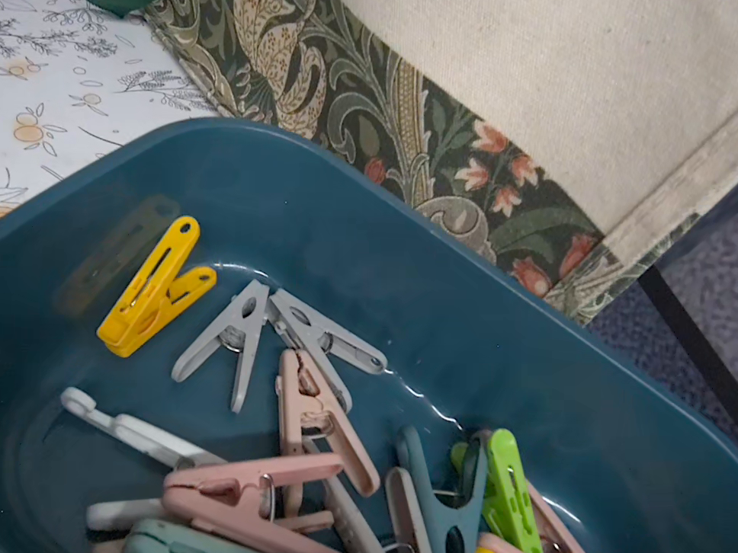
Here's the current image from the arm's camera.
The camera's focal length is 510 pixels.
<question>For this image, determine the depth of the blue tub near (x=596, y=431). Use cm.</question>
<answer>It's about 20 centimetres away.</answer>
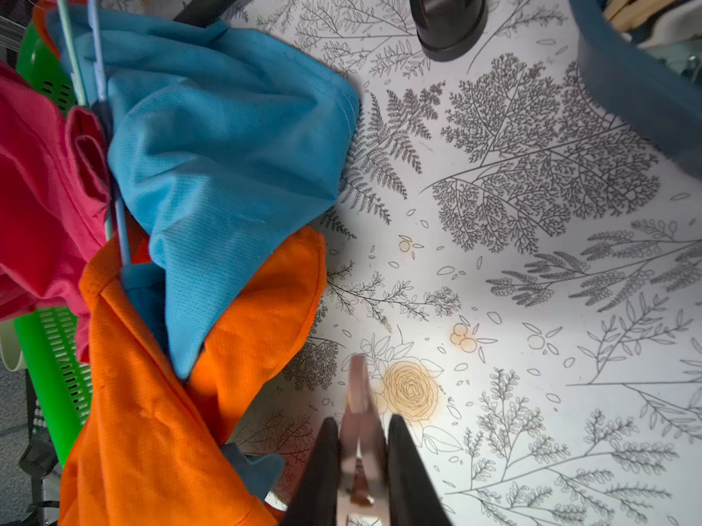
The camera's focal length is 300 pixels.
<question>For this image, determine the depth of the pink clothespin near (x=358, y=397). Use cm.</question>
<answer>It's about 8 centimetres away.</answer>
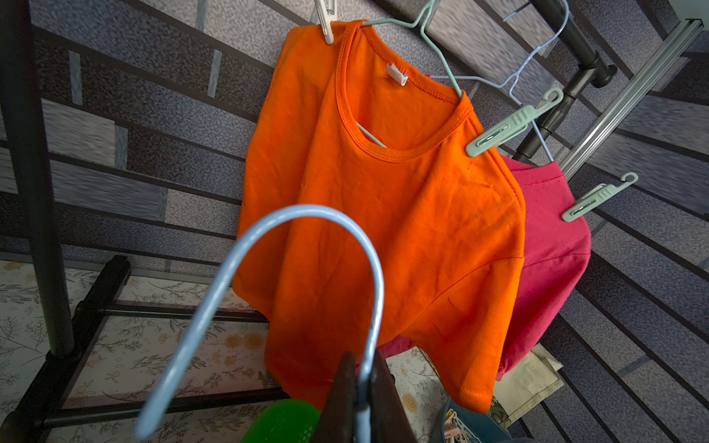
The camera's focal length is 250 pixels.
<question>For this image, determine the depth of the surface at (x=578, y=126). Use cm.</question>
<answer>It's about 67 centimetres away.</answer>
